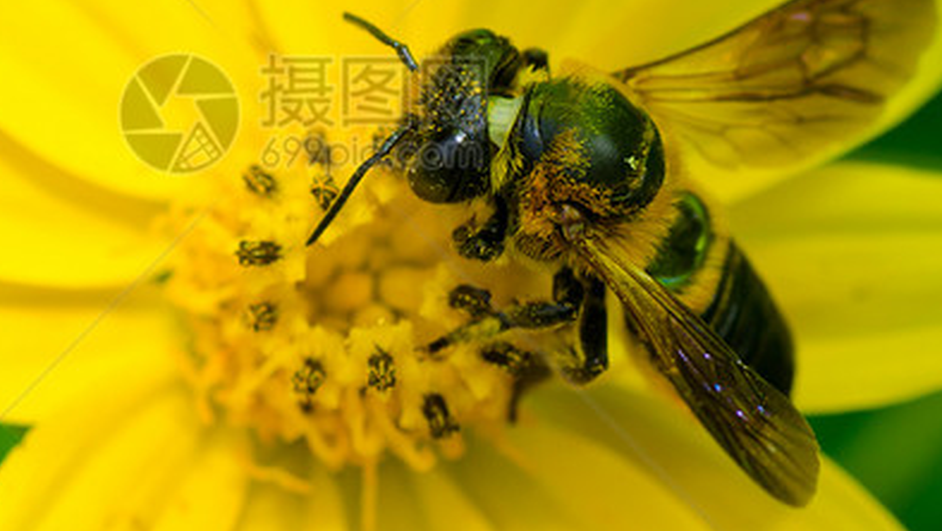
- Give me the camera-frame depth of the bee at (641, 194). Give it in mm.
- 69 mm.
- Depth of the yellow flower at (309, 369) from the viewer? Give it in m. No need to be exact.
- 0.07 m.
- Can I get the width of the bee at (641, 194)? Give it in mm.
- 15 mm.
